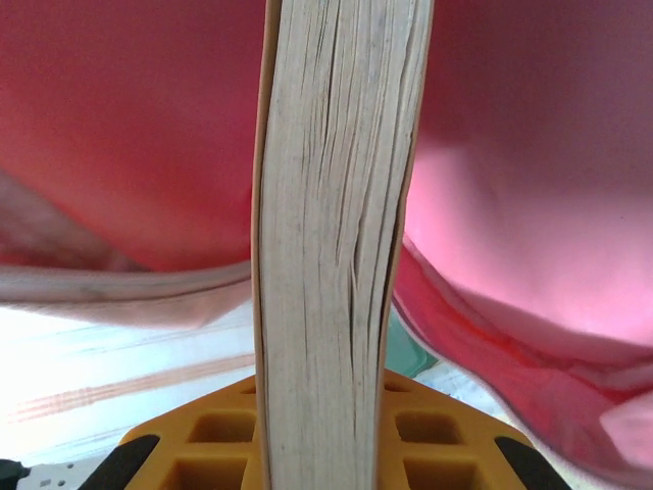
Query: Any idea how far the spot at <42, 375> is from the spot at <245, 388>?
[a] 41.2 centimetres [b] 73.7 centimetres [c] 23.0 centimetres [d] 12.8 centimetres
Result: b
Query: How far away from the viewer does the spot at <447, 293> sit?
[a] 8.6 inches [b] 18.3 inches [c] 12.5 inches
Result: a
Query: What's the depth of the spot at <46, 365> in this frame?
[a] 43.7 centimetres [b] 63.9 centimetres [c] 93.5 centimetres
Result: b
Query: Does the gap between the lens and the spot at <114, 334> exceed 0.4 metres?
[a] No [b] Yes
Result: b
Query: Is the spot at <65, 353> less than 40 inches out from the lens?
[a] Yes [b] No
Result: a
